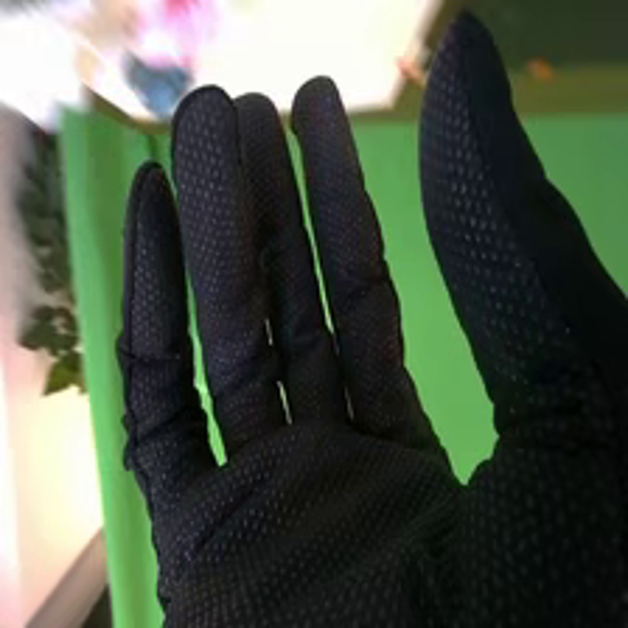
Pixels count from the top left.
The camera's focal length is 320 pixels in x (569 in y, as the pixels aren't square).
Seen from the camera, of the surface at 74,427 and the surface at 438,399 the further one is the surface at 74,427.
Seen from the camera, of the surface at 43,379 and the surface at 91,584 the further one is the surface at 91,584.
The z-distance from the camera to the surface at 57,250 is 220cm.
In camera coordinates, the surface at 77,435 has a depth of 243cm.
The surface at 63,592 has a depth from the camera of 237cm.
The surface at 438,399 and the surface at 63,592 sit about 294cm from each other.
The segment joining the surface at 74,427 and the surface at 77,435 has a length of 5cm.
